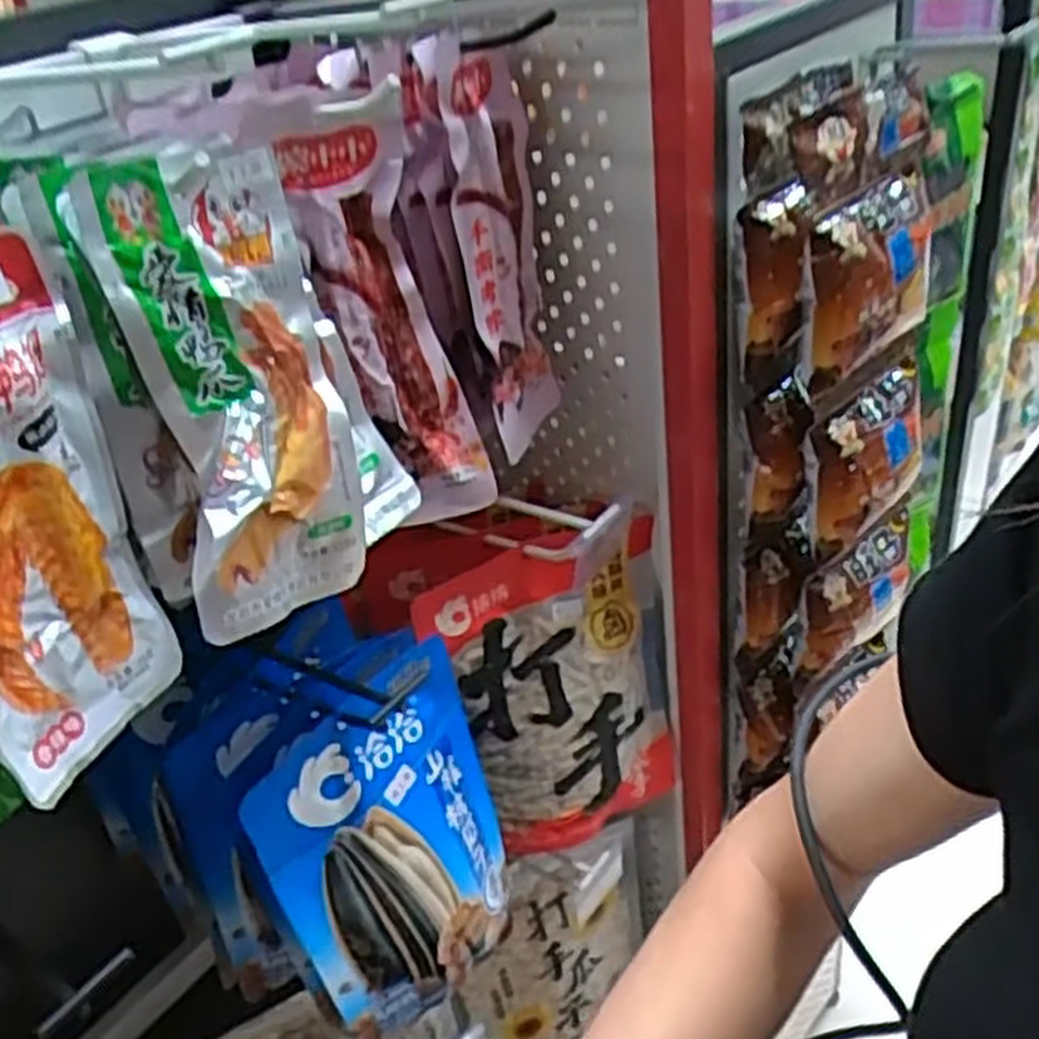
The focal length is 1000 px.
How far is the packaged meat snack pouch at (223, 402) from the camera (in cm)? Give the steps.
Edges: (135, 151), (289, 616)
True size: about 19.7 cm
Size in pixels = sqrt((289 - 135)^2 + (616 - 151)^2) = 490 px
Distance from the camera = focal length * true size / size in pixels = 1000 * 19.7 / 490 = 40.2 cm
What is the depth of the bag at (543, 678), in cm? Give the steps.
Edges: (554, 526), (554, 849)
True size: about 23.0 cm
Size in pixels = 849 - 526 = 323 px
Distance from the camera = focal length * true size / size in pixels = 1000 * 23.0 / 323 = 71.2 cm
